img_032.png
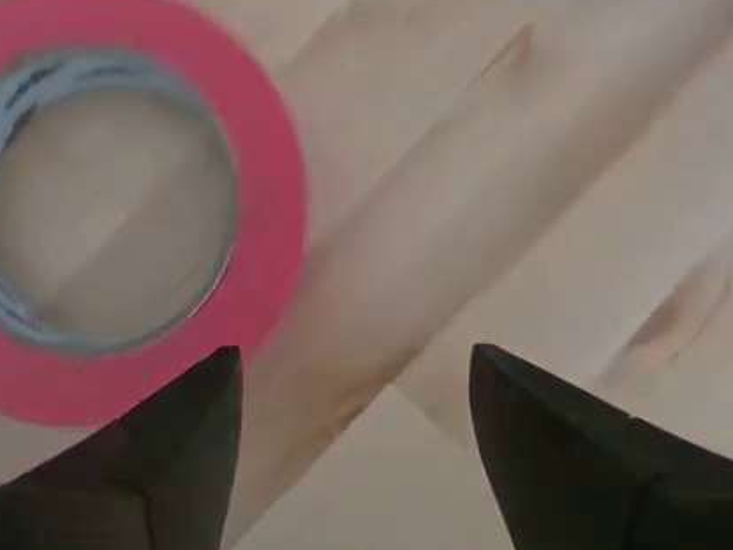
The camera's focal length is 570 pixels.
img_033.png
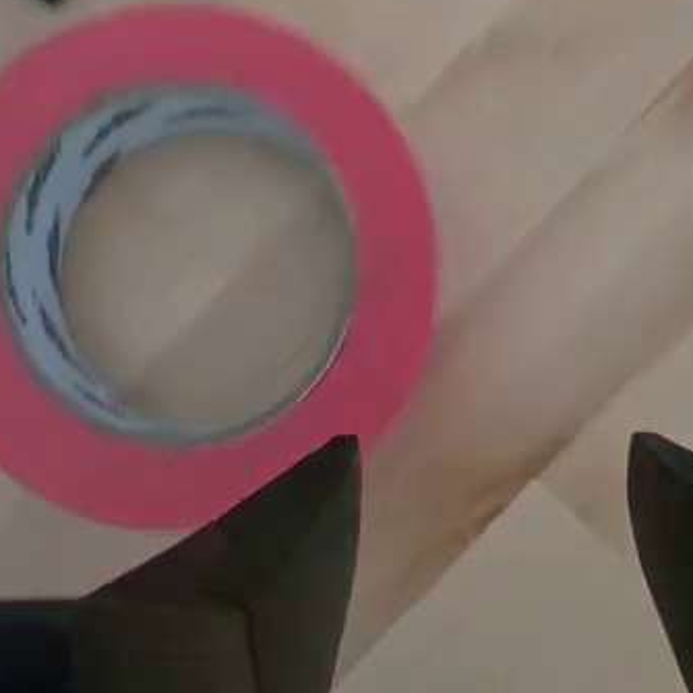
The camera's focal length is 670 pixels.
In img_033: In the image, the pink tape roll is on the left.
